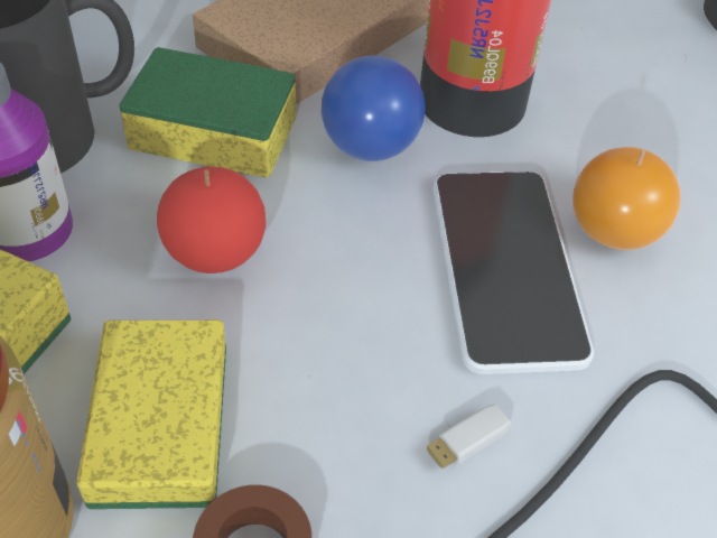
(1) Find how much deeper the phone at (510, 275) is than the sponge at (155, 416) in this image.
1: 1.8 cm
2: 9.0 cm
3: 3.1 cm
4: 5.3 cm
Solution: 2
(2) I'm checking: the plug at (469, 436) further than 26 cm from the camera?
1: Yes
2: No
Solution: 1
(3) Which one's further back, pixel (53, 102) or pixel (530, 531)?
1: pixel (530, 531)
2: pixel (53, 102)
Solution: 2
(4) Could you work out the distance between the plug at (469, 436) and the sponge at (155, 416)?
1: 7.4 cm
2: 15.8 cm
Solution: 2
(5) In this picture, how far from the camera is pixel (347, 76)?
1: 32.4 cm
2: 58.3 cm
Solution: 2
